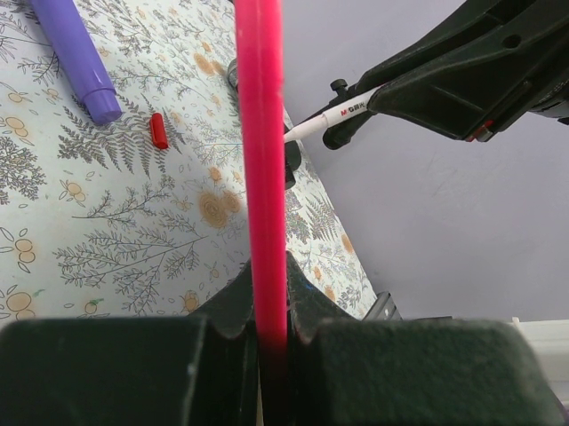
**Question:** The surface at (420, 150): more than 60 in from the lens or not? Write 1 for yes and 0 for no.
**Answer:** 0

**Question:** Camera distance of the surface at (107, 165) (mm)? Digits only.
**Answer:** 301

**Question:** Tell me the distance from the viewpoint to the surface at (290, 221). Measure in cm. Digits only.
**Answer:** 53.7

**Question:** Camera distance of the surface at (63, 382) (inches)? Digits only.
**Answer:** 1.2

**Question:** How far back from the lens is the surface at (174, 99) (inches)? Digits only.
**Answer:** 16.7

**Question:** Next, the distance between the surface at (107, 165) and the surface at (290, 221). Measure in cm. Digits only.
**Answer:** 29.4

